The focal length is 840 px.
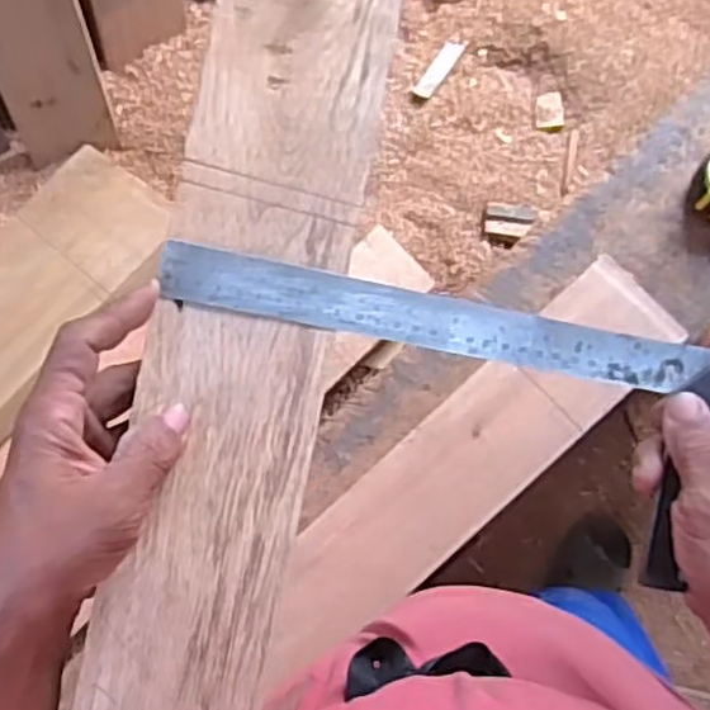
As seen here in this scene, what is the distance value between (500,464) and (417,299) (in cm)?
35.9

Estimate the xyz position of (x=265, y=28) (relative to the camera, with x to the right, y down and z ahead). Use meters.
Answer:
(-0.044, -0.156, 0.428)

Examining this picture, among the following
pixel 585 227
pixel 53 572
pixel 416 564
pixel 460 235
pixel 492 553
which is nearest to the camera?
pixel 53 572

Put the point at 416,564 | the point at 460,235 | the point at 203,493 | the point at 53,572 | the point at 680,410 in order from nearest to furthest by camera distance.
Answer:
the point at 53,572, the point at 203,493, the point at 680,410, the point at 416,564, the point at 460,235

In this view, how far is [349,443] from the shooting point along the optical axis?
2.663 feet

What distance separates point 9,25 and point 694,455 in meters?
0.795

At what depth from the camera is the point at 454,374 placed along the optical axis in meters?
0.815

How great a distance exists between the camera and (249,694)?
0.394 metres

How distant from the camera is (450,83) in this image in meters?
1.112

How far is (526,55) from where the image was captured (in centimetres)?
116.9

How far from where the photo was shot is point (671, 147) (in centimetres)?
87.1

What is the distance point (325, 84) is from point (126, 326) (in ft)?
0.510

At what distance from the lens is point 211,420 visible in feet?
1.324

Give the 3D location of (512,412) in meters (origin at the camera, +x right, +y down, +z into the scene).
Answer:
(0.142, 0.054, 0.772)

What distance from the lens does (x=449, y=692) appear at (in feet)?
1.325

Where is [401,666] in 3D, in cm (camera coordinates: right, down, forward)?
(2.8, 18.5, 48.5)

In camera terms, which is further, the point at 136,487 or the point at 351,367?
the point at 351,367

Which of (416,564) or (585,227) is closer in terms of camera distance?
(416,564)

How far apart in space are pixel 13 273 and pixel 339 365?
0.383m

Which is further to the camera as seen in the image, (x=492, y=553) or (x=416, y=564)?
(x=492, y=553)

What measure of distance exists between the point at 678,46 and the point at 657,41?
40 mm

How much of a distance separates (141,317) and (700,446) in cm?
28.6

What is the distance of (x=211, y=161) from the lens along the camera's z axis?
0.416 m
